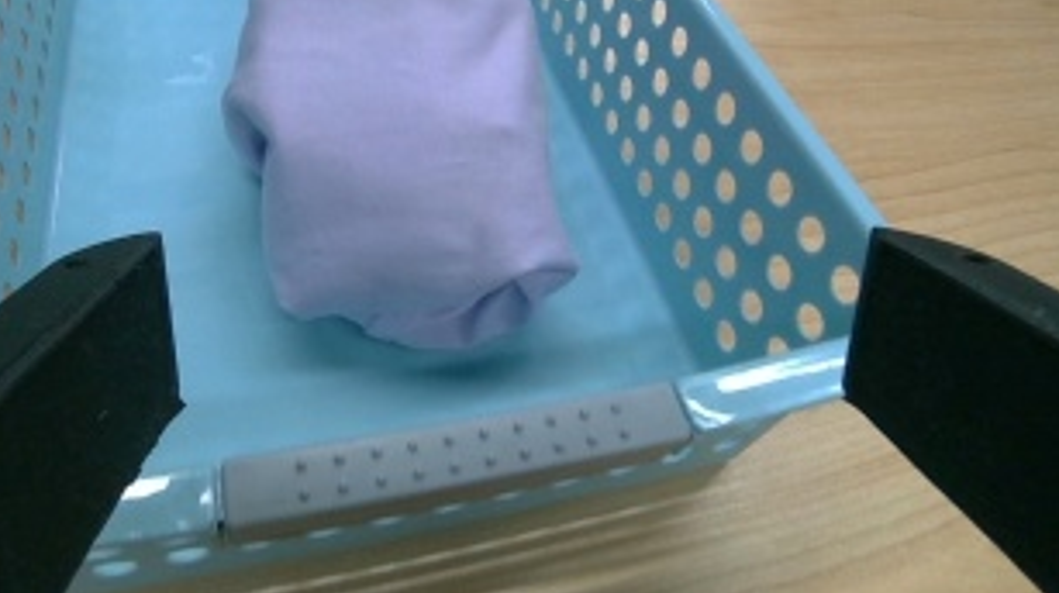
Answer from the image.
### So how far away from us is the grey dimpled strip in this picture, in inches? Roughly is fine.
5

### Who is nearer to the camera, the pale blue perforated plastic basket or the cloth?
cloth

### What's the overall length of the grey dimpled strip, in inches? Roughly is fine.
3

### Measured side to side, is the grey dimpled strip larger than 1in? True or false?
False

